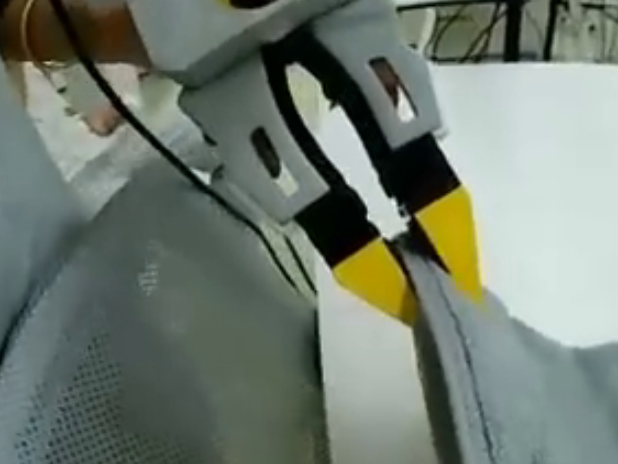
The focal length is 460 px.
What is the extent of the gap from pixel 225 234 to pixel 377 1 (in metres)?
0.205

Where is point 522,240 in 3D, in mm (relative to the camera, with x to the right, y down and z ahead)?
(179, 5, 368)

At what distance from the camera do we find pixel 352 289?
16.3 centimetres

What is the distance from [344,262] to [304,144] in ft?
0.150

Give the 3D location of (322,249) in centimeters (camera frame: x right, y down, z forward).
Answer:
(0.5, 0.6, 16.4)

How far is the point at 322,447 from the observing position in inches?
10.87

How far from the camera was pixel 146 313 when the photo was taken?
0.788 ft

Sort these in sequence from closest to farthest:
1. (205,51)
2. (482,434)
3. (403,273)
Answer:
(482,434) → (205,51) → (403,273)

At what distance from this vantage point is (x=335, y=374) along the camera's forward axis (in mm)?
308

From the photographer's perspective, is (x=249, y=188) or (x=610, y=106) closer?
(x=249, y=188)

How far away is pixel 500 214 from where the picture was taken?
1.309 ft

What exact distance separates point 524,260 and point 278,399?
0.222m

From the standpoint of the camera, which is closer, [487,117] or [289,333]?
[289,333]

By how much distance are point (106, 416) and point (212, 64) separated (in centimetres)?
15.2

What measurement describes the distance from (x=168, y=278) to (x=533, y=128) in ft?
1.491

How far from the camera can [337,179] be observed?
0.564 feet

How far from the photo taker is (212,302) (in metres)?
0.286

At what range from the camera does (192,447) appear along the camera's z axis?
8.52 inches

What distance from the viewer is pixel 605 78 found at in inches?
24.85

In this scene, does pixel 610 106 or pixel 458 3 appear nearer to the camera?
pixel 610 106

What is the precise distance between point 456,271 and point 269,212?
7.0 cm

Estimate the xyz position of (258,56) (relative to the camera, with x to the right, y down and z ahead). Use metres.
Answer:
(-0.021, -0.062, 0.159)

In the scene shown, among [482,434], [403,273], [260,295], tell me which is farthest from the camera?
[260,295]
